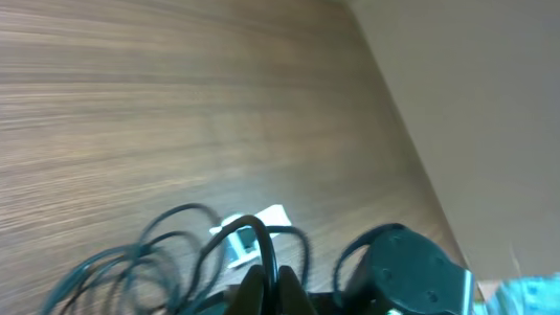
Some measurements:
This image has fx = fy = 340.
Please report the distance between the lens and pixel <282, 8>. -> 71 centimetres
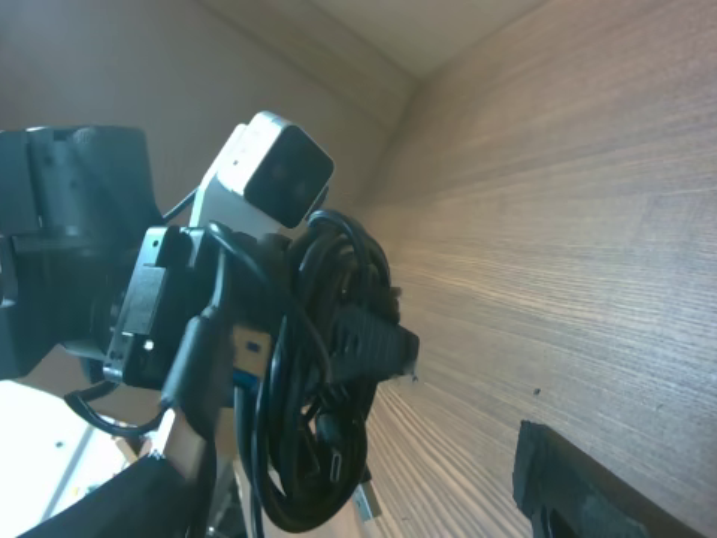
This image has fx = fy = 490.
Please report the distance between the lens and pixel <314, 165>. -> 23 centimetres
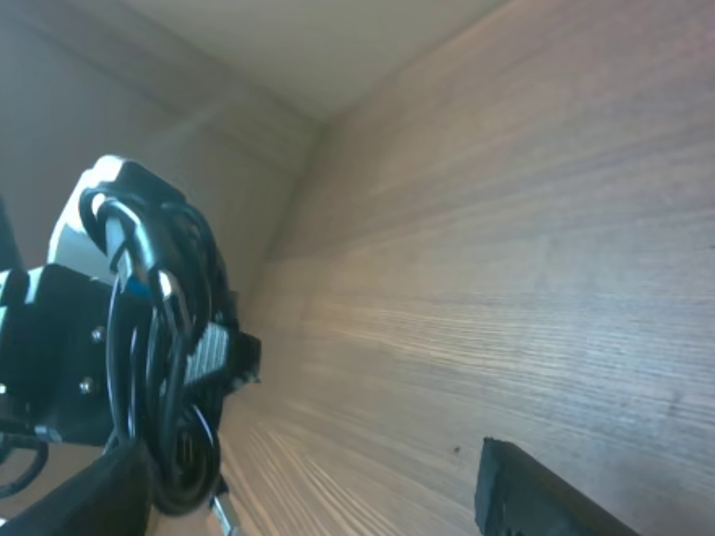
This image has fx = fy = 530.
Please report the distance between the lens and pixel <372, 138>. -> 71 centimetres
